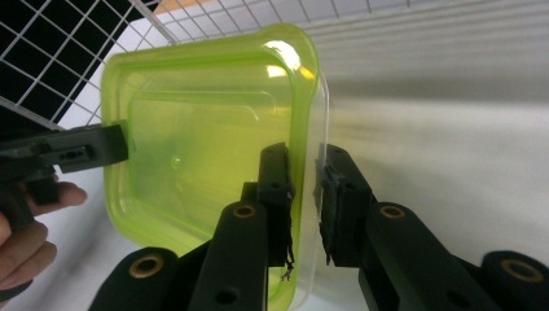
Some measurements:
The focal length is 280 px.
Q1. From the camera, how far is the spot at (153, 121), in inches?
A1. 7.1 inches

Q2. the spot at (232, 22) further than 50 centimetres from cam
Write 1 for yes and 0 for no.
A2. 0

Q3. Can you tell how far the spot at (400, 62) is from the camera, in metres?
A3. 0.169 metres

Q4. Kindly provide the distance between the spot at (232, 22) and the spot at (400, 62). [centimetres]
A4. 19.4 centimetres

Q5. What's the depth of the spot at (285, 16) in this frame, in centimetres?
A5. 25.2 centimetres

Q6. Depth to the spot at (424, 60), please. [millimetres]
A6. 162 millimetres

